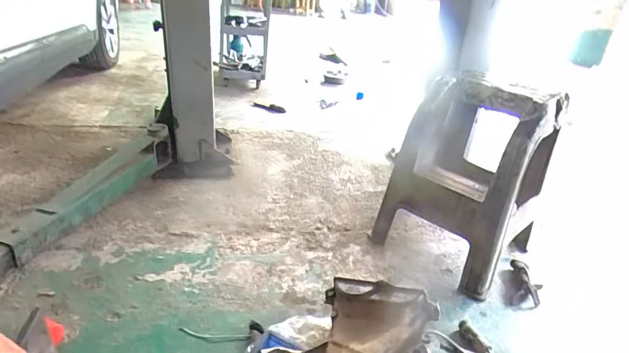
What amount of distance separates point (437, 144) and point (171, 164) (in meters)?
1.126

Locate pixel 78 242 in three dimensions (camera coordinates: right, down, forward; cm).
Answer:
(-75.3, 21.2, 130.4)

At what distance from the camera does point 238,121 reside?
238.7 centimetres

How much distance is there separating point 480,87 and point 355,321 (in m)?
0.802

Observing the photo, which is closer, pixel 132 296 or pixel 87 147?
pixel 132 296

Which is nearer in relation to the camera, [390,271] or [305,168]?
[390,271]

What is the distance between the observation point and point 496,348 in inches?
42.56

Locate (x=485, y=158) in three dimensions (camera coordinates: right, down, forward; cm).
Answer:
(71.6, -7.6, 171.3)

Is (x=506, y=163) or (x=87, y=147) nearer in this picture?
(x=506, y=163)

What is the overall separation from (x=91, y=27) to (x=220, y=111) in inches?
39.01

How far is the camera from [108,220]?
1.425 m

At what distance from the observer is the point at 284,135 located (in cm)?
222.7

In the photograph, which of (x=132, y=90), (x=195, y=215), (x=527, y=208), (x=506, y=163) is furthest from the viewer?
(x=132, y=90)

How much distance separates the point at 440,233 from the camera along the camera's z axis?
1566 millimetres

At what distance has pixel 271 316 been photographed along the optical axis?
3.673 ft

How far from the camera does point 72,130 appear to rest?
6.682 ft

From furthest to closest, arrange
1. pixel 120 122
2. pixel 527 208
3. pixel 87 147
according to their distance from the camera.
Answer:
1. pixel 120 122
2. pixel 87 147
3. pixel 527 208

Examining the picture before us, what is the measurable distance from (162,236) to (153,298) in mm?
256

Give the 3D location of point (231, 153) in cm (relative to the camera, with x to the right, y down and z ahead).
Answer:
(-41.5, -11.4, 203.7)

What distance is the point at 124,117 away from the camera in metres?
2.225

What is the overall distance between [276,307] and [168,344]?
0.972ft

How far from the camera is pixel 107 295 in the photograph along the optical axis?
120.2 centimetres

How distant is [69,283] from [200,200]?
0.513 metres
